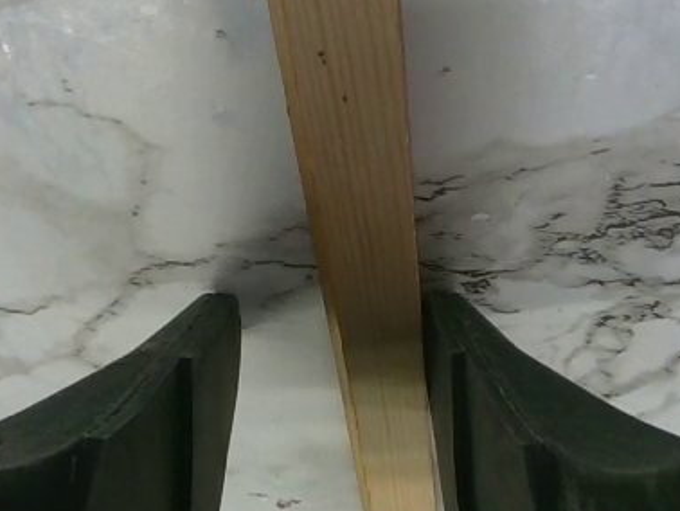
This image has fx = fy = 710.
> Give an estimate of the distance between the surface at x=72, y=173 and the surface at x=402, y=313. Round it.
about 0.07 metres
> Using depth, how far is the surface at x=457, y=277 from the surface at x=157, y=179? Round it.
about 0.06 metres
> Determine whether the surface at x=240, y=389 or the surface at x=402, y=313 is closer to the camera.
the surface at x=402, y=313
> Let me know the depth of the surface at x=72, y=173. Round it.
about 0.13 metres
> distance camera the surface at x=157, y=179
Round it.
about 0.13 metres
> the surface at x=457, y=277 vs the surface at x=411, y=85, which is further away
the surface at x=457, y=277
